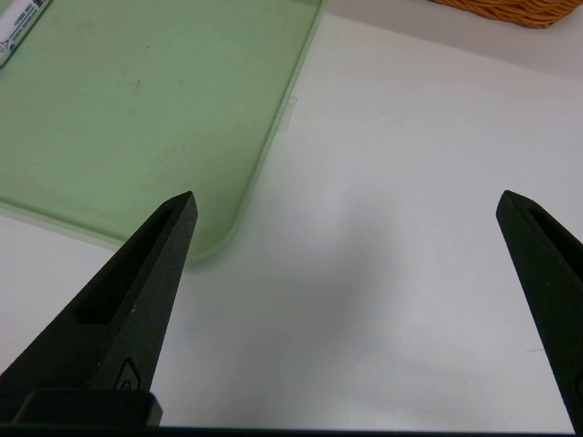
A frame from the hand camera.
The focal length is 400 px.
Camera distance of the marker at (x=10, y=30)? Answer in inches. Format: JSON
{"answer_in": 11.3}
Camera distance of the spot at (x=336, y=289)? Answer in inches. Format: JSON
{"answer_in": 9.3}
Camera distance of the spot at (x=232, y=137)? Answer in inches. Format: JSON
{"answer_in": 10.7}
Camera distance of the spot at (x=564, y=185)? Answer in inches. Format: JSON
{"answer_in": 10.2}
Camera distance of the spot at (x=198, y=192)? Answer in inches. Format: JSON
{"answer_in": 10.2}
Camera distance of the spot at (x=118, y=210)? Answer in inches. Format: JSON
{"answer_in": 10.0}
